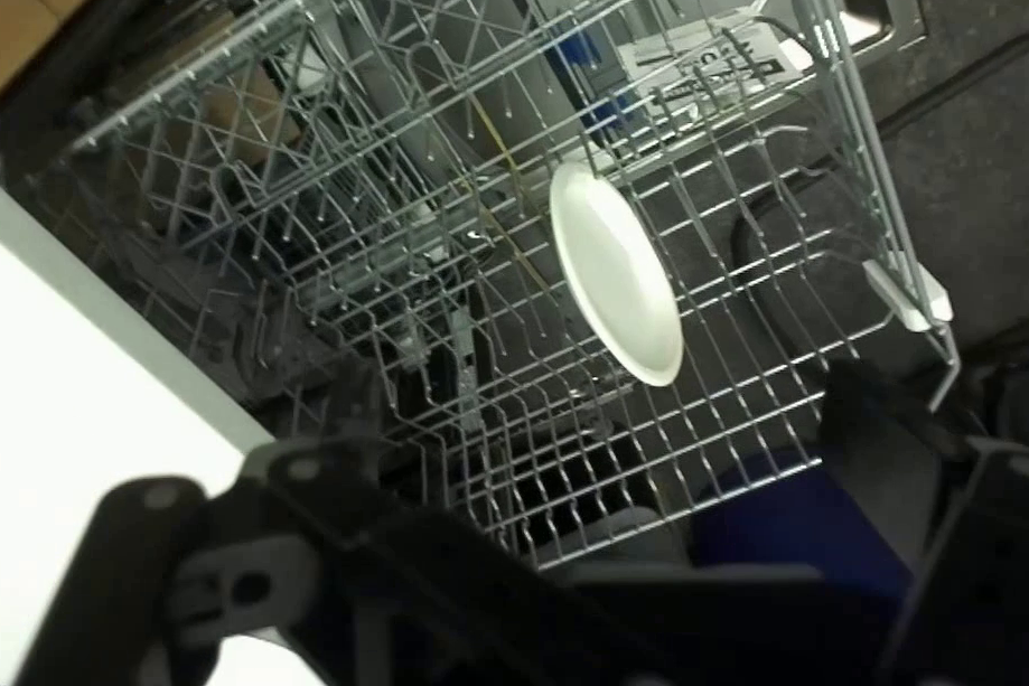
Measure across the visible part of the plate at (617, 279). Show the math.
Physical span ≈ 17.9 cm
Opposite edges: (563, 164), (666, 384)
Span in the image = √((666 - 563)² + (384 - 164)²) = 243 px
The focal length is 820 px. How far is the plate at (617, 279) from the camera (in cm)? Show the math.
Distance = focal length × physical span / span in the image = 820 × 17.9 / 243 = 60.4 cm
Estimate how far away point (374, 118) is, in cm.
65.3
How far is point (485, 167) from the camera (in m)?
0.67
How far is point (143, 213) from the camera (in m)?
0.54
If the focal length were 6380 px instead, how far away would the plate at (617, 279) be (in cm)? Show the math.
Distance = focal length × physical span / span in the image = 6380 × 17.9 / 243 = 470.0 cm
